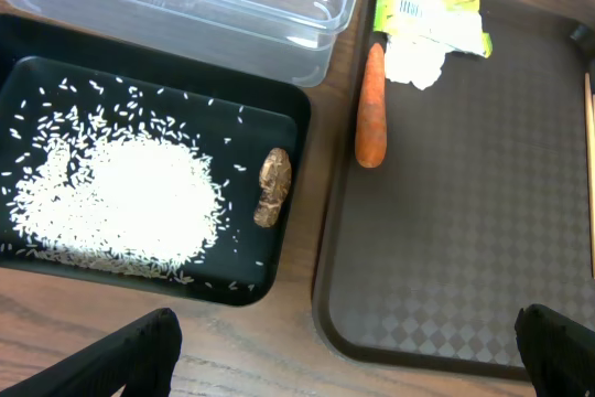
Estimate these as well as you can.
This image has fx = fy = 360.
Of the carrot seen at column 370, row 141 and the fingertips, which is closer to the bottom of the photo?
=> the fingertips
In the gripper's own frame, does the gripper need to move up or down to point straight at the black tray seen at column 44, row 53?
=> up
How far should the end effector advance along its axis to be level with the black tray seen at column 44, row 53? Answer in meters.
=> 0.268 m
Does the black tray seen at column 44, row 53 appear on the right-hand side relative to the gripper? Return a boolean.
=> false
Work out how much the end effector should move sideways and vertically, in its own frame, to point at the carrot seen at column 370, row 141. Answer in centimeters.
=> right: 1.9 cm, then down: 2.2 cm
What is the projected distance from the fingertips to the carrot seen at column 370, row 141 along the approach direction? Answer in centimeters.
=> 23.7 cm
